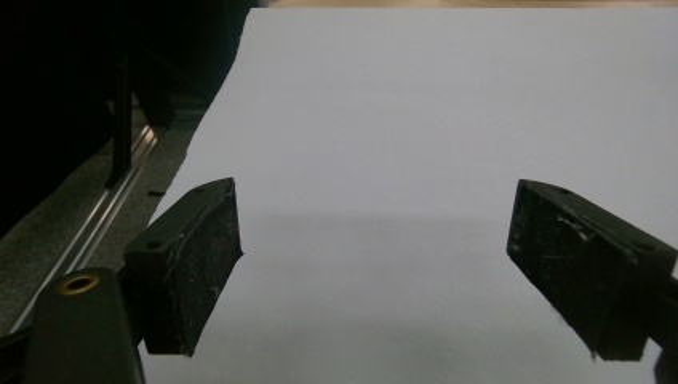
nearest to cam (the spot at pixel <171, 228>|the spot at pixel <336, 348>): spot at pixel <171, 228>
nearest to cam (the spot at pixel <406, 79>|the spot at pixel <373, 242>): spot at pixel <373, 242>
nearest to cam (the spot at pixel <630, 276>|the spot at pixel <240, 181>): spot at pixel <630, 276>
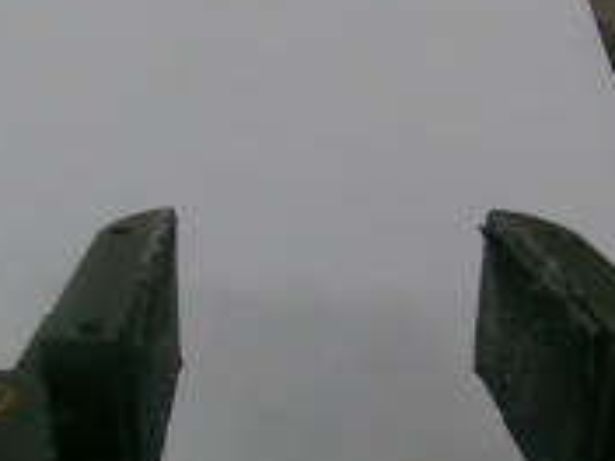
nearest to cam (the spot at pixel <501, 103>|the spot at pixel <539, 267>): spot at pixel <539, 267>
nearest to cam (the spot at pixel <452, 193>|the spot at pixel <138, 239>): spot at pixel <138, 239>
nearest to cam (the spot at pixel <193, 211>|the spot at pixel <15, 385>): spot at pixel <15, 385>
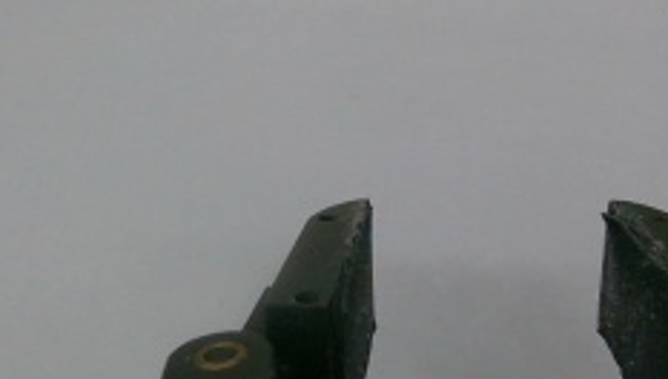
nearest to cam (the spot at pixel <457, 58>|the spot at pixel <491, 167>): spot at pixel <491, 167>
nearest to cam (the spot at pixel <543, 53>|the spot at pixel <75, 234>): spot at pixel <75, 234>
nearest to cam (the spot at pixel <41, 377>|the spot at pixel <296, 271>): spot at pixel <296, 271>
